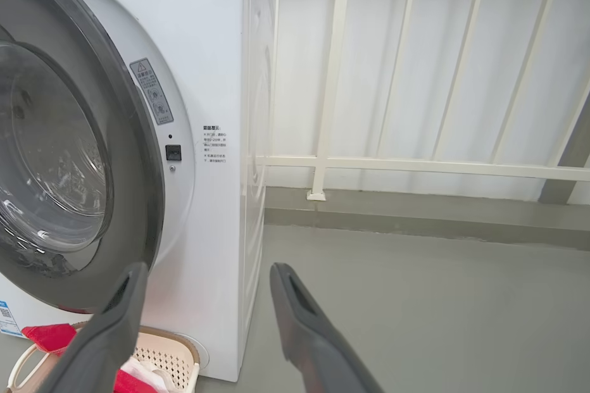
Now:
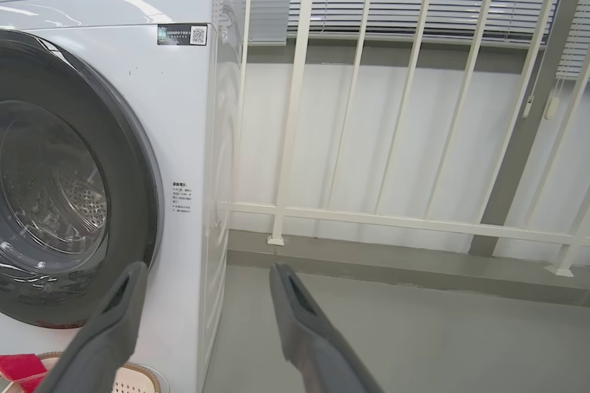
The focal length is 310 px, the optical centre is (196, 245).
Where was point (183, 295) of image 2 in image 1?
[220, 260]
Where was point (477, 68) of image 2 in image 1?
out of view
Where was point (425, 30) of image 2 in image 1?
out of view
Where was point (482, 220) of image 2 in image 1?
[560, 162]
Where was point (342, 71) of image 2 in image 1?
out of view
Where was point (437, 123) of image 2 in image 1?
[510, 47]
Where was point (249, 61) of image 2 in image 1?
out of view
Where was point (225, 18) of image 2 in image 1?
out of view
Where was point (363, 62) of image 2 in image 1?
out of view
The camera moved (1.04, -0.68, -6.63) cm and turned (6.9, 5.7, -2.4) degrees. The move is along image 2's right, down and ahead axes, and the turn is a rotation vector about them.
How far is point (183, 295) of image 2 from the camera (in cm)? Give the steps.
In image 1: (220, 260)
Lens distortion: small
Without the rotation = (220, 260) rotated by (-6.9, -5.7, 2.4) degrees = (188, 298)
Shift in x = 188 - 183 = 5 px, too small to triangulate
Depth by eye ≈ 54.0 cm
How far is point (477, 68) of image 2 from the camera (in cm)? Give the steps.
In image 1: out of view, so can't triangulate
Depth by eye ≈ 113.9 cm
